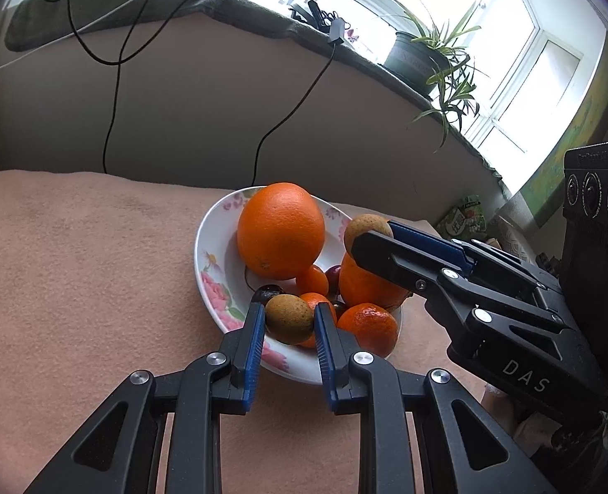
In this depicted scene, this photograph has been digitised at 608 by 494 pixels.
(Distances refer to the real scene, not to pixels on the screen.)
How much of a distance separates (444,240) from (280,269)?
0.106 metres

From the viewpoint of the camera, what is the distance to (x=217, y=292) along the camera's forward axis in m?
0.148

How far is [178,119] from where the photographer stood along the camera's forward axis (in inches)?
11.14

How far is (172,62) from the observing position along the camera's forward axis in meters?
0.221

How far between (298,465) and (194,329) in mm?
113

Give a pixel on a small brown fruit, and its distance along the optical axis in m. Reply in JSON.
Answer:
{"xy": [289, 317], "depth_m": 0.119}

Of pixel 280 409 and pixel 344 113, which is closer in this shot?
pixel 280 409

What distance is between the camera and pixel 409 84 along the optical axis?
407 mm

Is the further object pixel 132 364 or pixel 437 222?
pixel 437 222

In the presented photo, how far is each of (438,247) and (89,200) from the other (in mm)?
261

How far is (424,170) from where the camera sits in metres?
0.557

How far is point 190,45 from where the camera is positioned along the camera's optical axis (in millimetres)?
214

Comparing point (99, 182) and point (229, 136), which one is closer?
point (99, 182)

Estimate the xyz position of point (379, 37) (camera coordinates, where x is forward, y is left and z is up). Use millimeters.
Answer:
(864, -374, 981)

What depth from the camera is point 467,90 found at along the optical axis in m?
0.298

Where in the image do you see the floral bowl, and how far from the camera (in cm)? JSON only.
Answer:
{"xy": [212, 255], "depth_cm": 16.5}

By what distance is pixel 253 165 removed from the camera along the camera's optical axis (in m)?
0.390

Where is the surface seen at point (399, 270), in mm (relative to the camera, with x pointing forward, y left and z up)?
(105, -41, -10)

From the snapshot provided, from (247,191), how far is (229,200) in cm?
2.4
